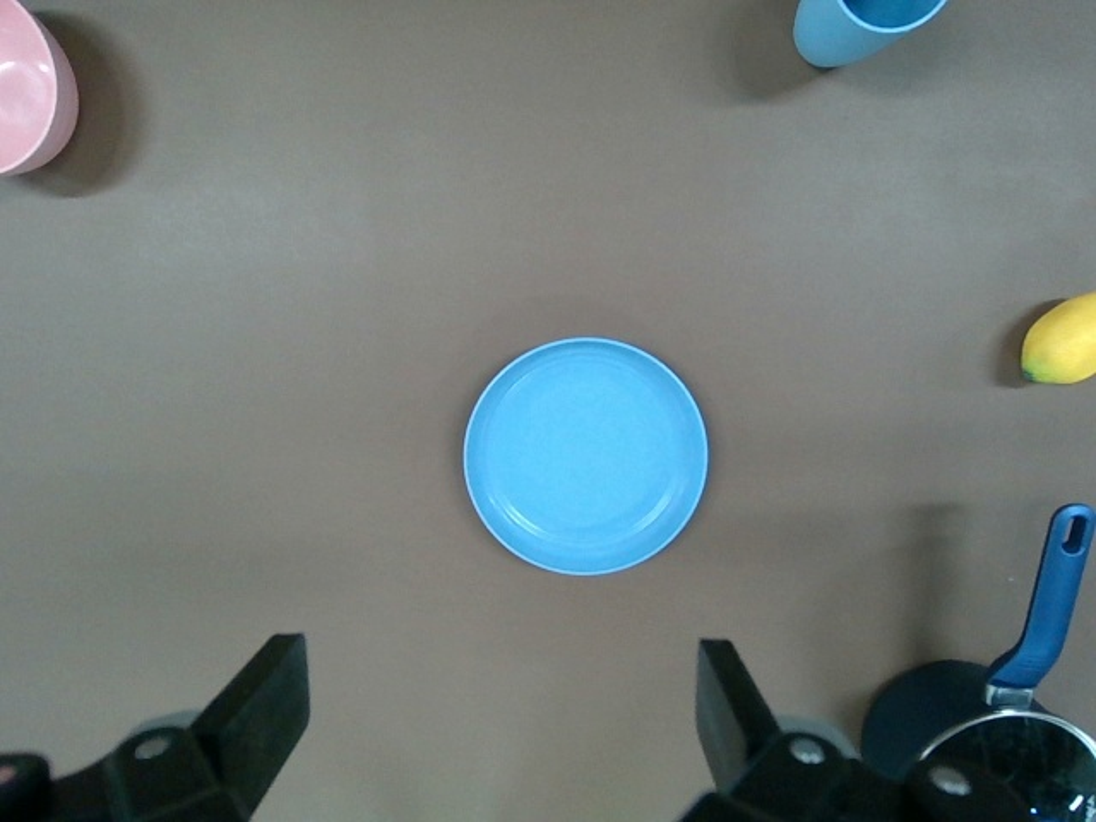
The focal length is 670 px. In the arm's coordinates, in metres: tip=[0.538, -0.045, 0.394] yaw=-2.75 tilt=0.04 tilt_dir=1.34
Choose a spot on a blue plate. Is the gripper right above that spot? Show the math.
Blue plate: pixel (586, 452)
Going straight down, the gripper lands at: (545, 415)
Error right in the picture ≈ 0.033 m
Error up in the picture ≈ -0.032 m
Picture right, in the arm's axes = (cos(yaw), sin(yaw)) = (cos(-2.75), sin(-2.75)) = (-0.924, -0.382)
Picture up, in the arm's axes = (-sin(yaw), cos(yaw)) = (0.382, -0.924)
Move = error right * picture right + error up * picture up = 0.033 * (-0.924, -0.382) + (-0.032) * (0.382, -0.924) = (-0.043, 0.017) m
New position = tip + move = (0.538, -0.045) + (-0.043, 0.017) = (0.495, -0.028) m
Distance to move = sqrt((-0.043)^2 + 0.017^2) = 0.046 m
Lined up (within 0.02 m)? 0.046 >= 0.02, so no
